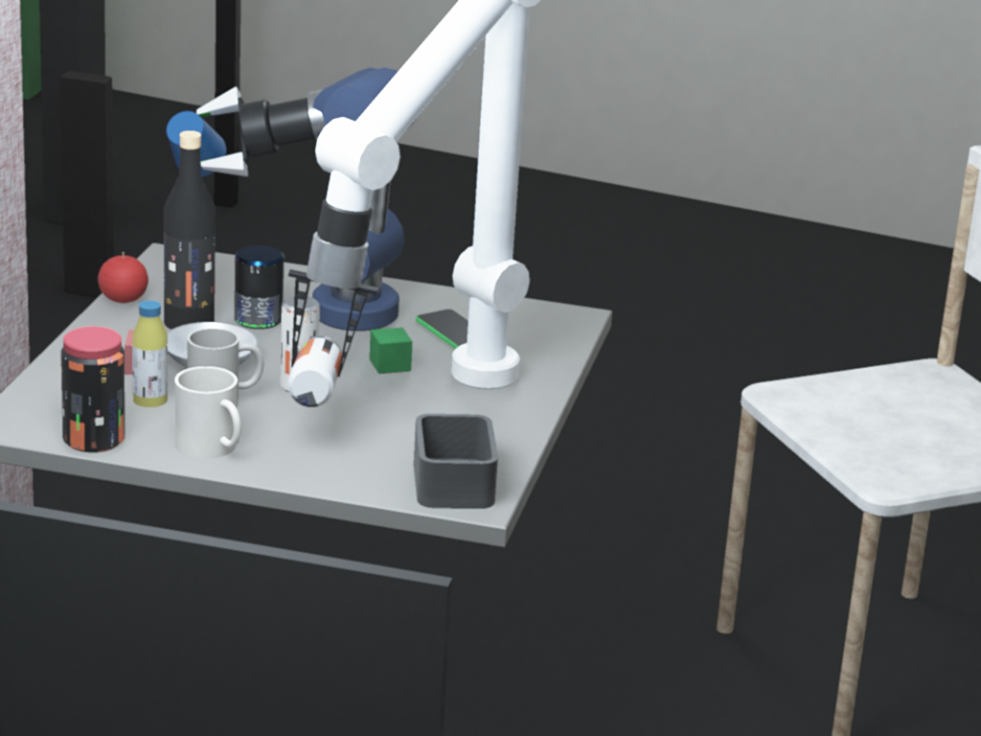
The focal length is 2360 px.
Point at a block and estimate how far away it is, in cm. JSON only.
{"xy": [391, 350], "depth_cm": 344.5}
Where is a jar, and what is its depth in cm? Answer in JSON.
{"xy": [315, 372], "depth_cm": 313.7}
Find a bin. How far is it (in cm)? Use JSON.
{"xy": [455, 461], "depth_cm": 307.4}
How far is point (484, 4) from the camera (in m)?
3.167
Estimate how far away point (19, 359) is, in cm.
397.6
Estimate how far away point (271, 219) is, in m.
5.725
